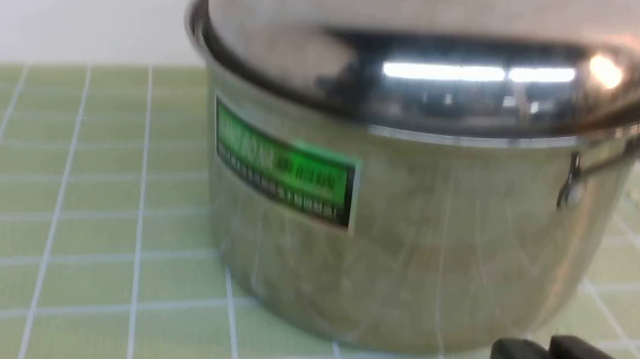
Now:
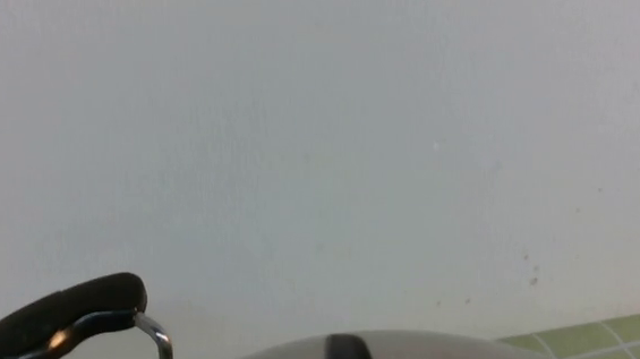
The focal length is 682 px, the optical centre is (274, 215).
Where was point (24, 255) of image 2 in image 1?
out of view
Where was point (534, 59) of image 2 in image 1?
out of view
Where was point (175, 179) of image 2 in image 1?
out of view
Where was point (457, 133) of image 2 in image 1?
out of view
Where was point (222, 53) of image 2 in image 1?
out of view
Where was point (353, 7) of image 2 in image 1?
out of view
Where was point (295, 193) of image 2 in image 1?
out of view
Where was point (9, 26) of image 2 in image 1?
out of view
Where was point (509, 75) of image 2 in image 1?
out of view
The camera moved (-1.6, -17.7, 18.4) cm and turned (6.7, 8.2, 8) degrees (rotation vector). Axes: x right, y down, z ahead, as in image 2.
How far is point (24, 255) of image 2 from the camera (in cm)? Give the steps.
Same point in image 1: out of view, so can't triangulate
Depth by eye ≈ 35.7 cm
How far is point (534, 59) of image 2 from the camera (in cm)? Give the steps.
Same point in image 1: out of view, so can't triangulate
Depth by eye ≈ 36.6 cm
